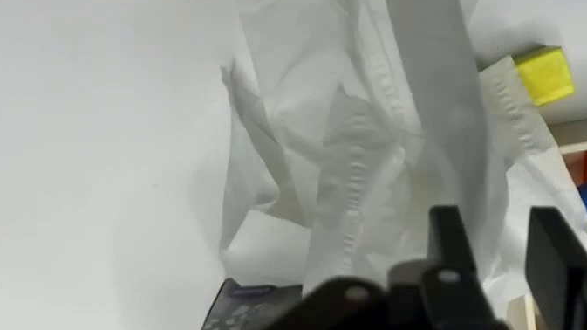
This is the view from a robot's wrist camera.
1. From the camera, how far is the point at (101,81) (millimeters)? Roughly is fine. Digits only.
423
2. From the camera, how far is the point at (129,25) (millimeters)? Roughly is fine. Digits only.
414
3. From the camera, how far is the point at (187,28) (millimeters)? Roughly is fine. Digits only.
411
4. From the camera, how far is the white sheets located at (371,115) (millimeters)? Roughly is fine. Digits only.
384
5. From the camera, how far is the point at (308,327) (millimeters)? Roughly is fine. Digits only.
110
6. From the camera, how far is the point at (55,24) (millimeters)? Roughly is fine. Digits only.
419
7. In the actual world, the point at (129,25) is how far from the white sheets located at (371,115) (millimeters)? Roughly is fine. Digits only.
160
